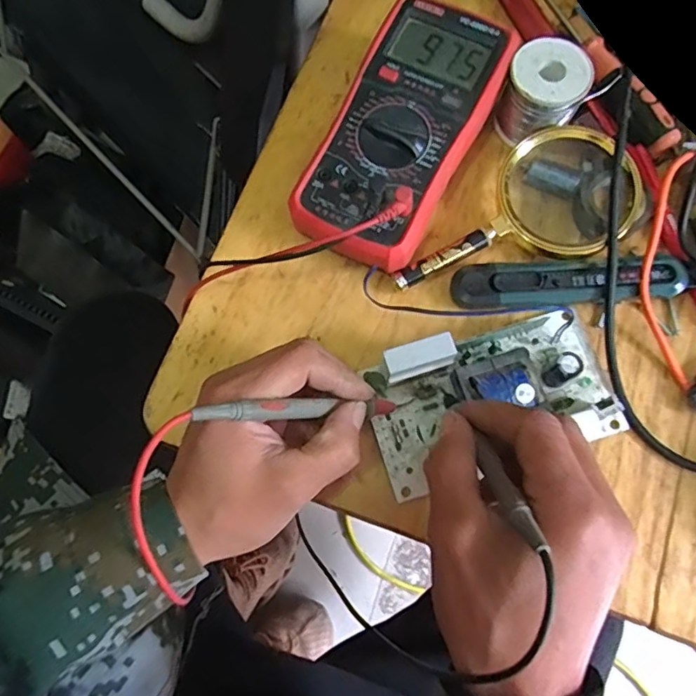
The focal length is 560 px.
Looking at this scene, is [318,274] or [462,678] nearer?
[462,678]

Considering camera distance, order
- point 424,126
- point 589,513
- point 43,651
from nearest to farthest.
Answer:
point 589,513 → point 43,651 → point 424,126

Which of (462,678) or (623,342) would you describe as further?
(623,342)

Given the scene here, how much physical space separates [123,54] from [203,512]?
0.777 m

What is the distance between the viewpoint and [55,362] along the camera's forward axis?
50.0cm

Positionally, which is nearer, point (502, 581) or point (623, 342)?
point (502, 581)

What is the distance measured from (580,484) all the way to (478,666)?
0.086 meters

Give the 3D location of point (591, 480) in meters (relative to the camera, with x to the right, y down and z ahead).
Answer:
(0.103, 0.056, 0.235)

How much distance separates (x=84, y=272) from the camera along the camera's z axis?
2.139ft

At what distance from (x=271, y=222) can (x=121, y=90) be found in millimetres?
615

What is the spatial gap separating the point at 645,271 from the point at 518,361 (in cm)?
10.9

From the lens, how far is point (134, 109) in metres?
0.861

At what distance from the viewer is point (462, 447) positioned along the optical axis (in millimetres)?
267

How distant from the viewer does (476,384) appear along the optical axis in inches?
12.50

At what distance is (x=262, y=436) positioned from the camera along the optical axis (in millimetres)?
279

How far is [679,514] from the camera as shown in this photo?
0.331 metres

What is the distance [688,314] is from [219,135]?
1.438ft

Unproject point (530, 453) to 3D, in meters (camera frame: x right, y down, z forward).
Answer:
(0.080, 0.046, 0.243)

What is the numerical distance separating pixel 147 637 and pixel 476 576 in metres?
0.210

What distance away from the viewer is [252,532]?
0.279 meters

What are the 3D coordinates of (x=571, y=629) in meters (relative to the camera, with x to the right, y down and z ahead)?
(0.091, 0.115, 0.227)

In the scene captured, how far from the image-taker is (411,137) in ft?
1.172

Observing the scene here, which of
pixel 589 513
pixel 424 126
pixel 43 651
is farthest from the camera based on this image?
pixel 424 126
